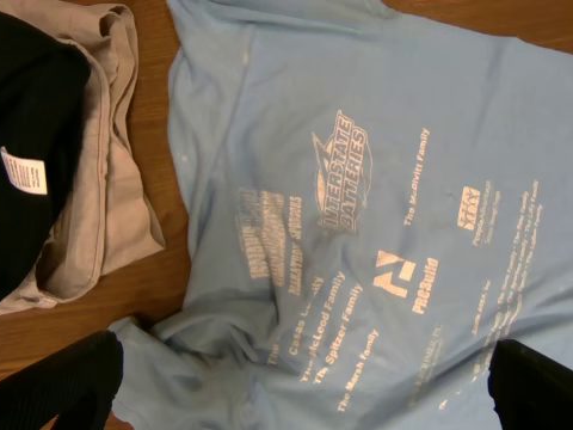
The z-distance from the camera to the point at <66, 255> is 36.0 centimeters.
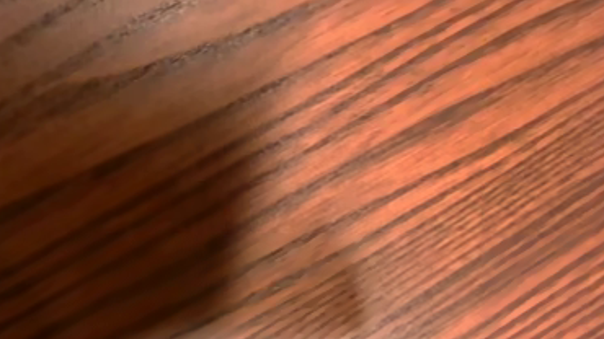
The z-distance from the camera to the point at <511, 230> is 12.2 centimeters.
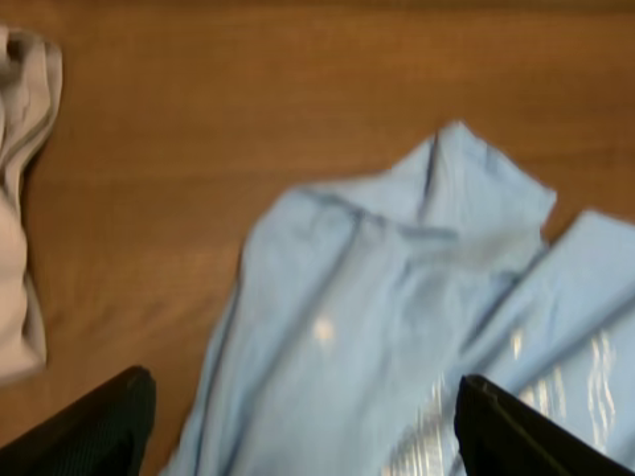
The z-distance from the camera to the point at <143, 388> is 9.1 centimeters.
